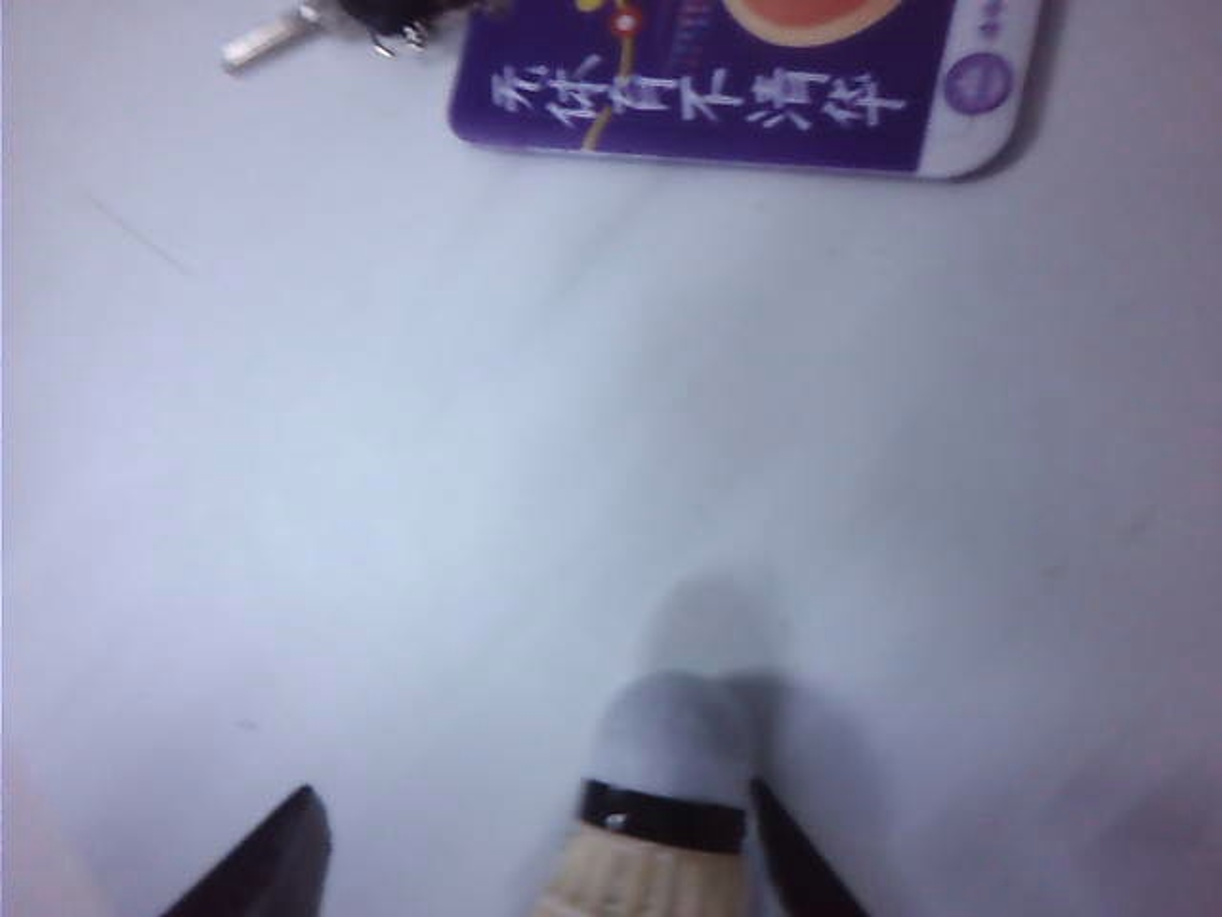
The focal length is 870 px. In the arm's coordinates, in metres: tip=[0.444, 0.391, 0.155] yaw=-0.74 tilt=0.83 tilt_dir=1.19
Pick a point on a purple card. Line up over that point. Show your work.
Purple card: pixel (842, 85)
Spot straight below the gripper: (654, 756)
Gap right in the image ≈ 0.029 m
Gap up in the image ≈ 0.112 m
Image right, in the arm's axes = (cos(yaw), sin(yaw)) = (cos(-0.74), sin(-0.74)) = (0.738, -0.674)
Image up, in the arm's axes = (-sin(yaw), cos(yaw)) = (0.674, 0.738)
Move = gap right · image right + gap up · image up = 0.029 · (0.738, -0.674) + 0.112 · (0.674, 0.738) = (0.097, 0.063) m
Target = tip + move = (0.444, 0.391) + (0.097, 0.063) = (0.541, 0.454) m
Distance to move = √(0.097² + 0.063²) = 0.116 m
Lined up already (within 0.02 m)? 0.116 ≥ 0.02, so no
